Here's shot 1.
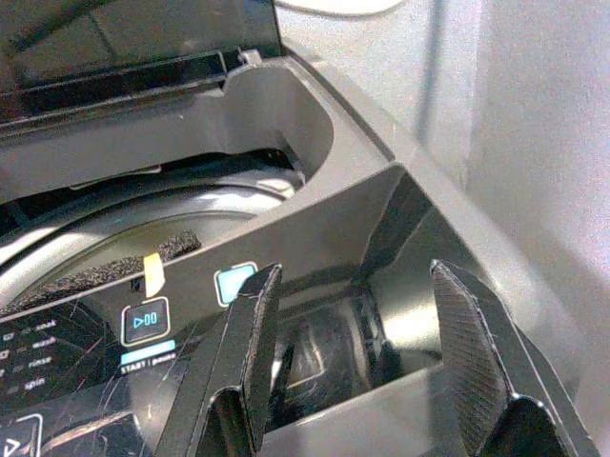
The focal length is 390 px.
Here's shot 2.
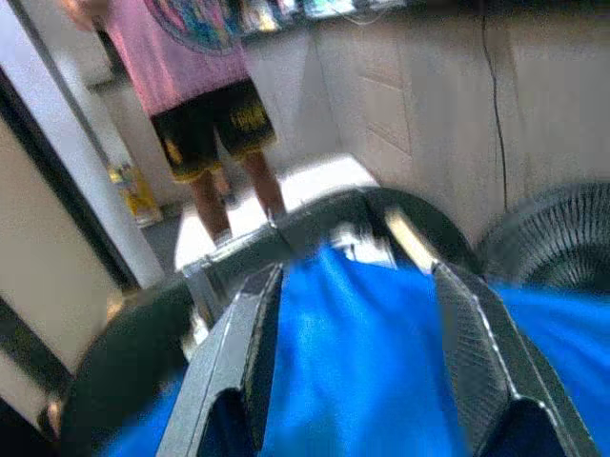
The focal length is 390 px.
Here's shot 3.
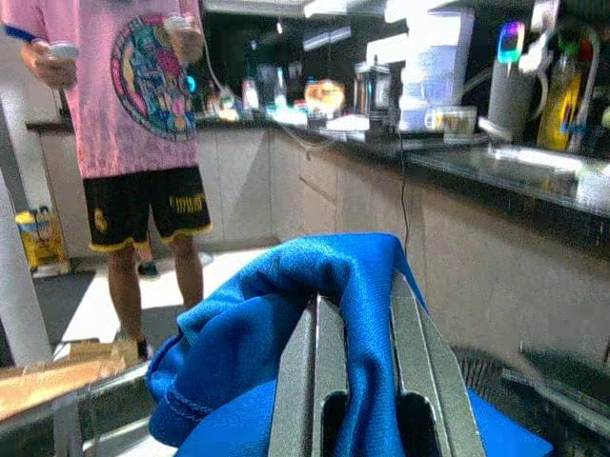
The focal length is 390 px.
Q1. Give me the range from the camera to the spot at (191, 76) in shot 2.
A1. 100.6 cm

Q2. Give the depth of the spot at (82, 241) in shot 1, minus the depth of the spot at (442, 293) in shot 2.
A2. 34.9 cm

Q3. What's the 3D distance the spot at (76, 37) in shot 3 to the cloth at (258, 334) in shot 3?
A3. 111.8 cm

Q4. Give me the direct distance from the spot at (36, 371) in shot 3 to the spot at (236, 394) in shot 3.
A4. 90.0 cm

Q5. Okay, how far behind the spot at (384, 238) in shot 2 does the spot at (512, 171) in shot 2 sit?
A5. 49.2 cm

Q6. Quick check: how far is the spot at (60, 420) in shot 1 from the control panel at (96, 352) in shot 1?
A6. 2.4 cm

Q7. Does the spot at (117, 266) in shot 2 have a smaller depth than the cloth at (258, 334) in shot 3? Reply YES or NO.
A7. NO

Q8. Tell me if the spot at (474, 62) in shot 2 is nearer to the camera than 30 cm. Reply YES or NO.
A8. NO

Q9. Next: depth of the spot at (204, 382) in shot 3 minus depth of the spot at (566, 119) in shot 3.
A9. -99.1 cm

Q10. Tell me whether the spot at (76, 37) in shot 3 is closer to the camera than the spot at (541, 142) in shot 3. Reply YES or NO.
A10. YES

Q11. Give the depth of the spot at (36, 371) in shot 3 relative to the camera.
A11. 78.5 cm

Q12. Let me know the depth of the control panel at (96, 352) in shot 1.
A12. 14.6 cm

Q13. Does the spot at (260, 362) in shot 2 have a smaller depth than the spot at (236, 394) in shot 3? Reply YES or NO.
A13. YES

